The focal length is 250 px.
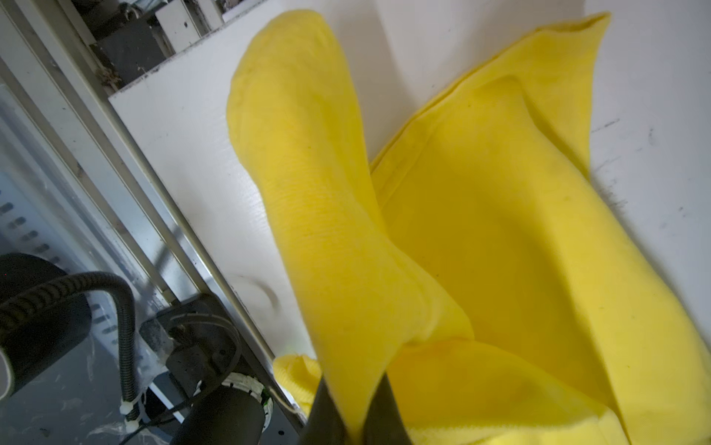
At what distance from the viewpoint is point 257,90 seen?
102 millimetres

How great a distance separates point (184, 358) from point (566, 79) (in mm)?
335

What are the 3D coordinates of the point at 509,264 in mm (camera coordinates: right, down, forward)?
(116, 30, 186)

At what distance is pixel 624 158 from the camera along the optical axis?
168 millimetres

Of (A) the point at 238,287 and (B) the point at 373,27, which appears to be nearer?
(B) the point at 373,27

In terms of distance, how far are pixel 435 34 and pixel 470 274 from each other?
0.501 ft

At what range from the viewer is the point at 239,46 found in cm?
15.3

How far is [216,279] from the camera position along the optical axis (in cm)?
20.0

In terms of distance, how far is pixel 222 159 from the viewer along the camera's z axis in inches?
6.85

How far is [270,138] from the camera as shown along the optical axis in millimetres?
97

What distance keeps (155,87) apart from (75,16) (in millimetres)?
77

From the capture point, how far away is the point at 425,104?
6.26 inches

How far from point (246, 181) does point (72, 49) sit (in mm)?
129

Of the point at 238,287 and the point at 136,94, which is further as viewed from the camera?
the point at 238,287

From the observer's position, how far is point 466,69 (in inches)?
6.06

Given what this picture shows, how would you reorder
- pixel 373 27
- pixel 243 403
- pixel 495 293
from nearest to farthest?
pixel 373 27 < pixel 495 293 < pixel 243 403

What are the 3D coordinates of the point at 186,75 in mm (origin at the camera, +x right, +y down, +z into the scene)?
(-108, -88, 159)
